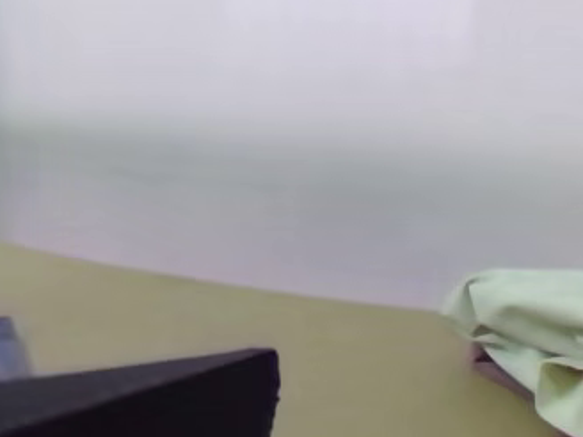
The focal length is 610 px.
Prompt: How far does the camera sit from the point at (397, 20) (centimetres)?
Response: 61.0 centimeters

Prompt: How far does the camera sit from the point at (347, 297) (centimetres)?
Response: 68.1 centimeters

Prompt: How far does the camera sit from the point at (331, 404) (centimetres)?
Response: 39.7 centimeters

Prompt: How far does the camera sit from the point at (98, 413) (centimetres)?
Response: 6.4 centimeters

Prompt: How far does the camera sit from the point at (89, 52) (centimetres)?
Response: 75.7 centimeters

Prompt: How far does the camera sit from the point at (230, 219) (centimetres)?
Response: 71.9 centimeters

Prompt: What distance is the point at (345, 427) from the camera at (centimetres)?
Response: 37.0 centimeters

